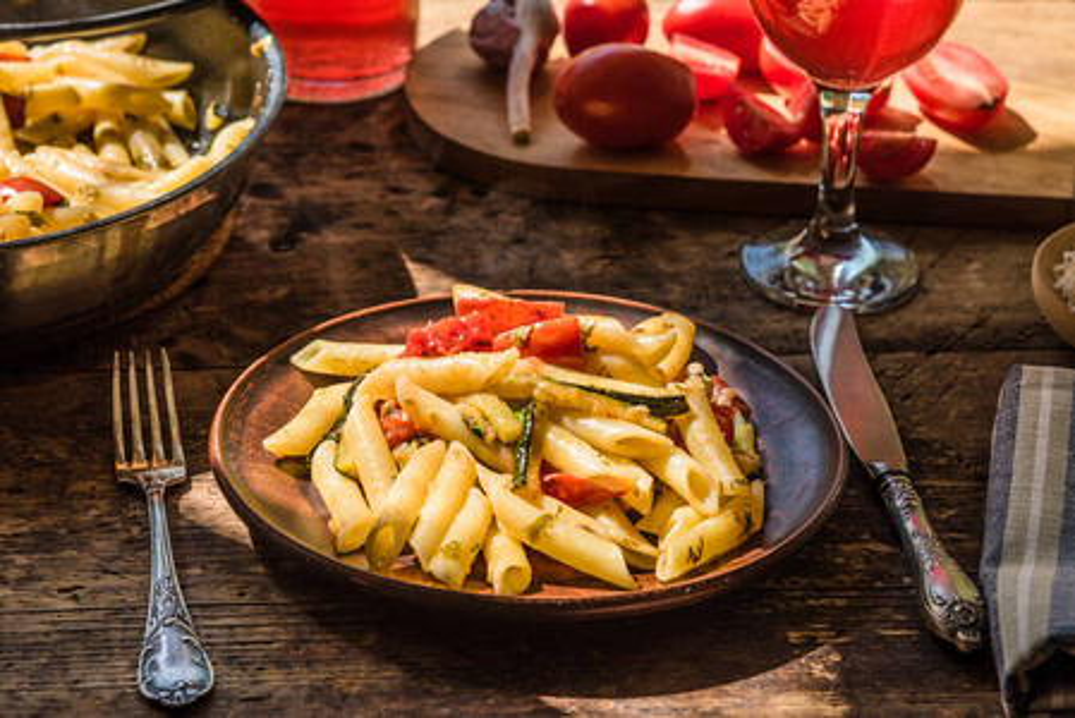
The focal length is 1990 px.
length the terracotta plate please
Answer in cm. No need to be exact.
My estimate is 21 cm.
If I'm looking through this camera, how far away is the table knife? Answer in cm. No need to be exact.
It's roughly 67 cm from the lens.
